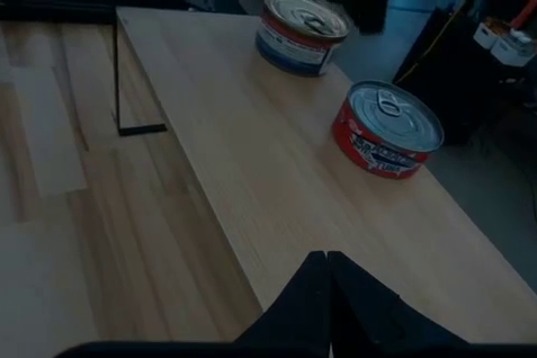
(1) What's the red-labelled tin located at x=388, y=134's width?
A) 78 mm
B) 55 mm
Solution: A
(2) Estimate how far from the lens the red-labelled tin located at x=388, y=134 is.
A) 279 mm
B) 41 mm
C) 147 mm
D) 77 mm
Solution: A
